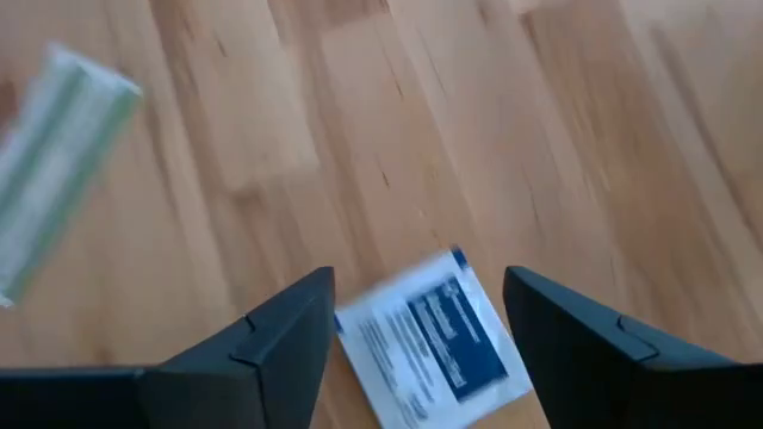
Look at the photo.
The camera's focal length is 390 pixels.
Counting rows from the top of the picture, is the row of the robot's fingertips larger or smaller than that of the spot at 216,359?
The row number is smaller for the robot's fingertips.

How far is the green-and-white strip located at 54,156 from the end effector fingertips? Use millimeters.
The gap is 145mm.

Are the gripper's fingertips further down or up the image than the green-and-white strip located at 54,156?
The gripper's fingertips are further down in the image.

